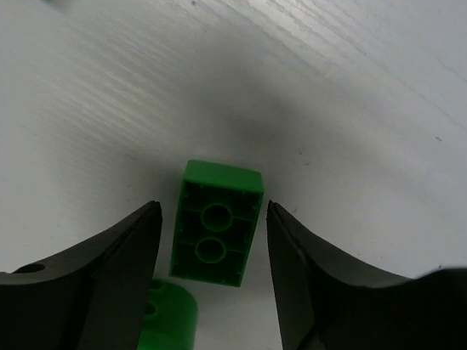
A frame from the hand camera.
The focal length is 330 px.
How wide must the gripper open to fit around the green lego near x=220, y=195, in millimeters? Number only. 32
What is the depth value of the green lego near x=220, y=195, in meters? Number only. 0.13
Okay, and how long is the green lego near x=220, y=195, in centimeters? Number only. 5
